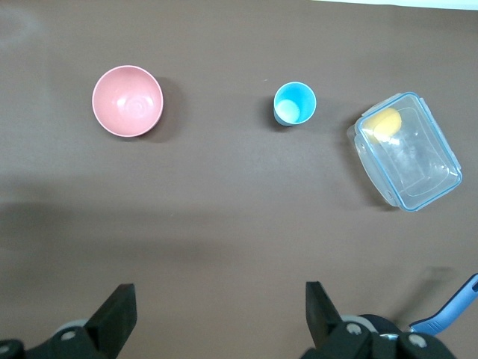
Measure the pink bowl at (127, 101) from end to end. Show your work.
Real span ≈ 13.3 cm
Edges: (102, 126), (152, 76)
Span in the image = √((152 − 102)² + (126 − 76)²) = 71 px
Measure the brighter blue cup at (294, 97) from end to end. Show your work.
Real span ≈ 8.8 cm
Edges: (293, 81), (296, 124)
Span in the image = √((296 − 293)² + (124 − 81)²) = 43 px
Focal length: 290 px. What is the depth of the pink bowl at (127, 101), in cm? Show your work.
Depth = focal length × real span / span in the image = 290 × 13.3 / 71 = 54.3 cm
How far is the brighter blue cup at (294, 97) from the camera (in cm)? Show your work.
Depth = focal length × real span / span in the image = 290 × 8.8 / 43 = 59.3 cm
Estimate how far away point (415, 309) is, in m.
0.612
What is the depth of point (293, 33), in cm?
59.4
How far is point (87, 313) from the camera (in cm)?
60.1
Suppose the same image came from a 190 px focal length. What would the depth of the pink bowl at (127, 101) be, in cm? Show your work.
Depth = focal length × real span / span in the image = 190 × 13.3 / 71 = 35.6 cm
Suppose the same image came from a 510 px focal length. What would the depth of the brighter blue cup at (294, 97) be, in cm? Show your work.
Depth = focal length × real span / span in the image = 510 × 8.8 / 43 = 104.4 cm
